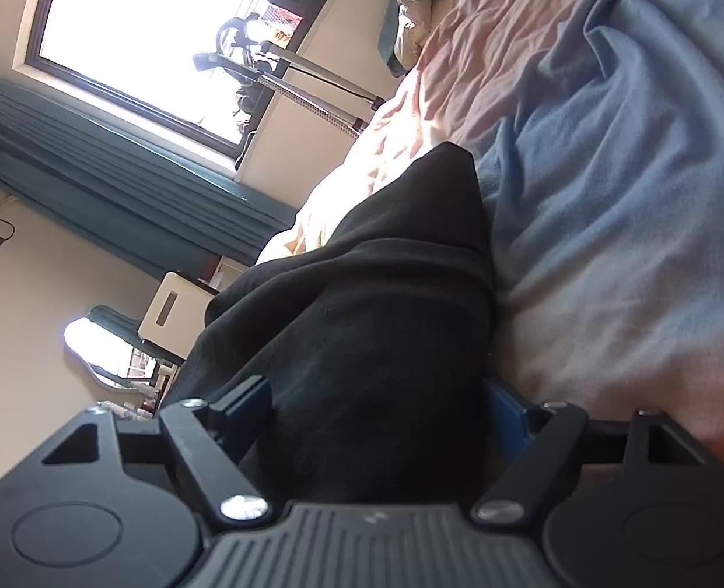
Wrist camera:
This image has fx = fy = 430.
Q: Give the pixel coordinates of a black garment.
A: column 376, row 325
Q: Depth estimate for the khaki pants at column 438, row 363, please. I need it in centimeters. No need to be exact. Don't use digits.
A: not in this picture
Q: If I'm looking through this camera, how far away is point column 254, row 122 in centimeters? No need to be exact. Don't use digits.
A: one hundred seventy-three centimetres
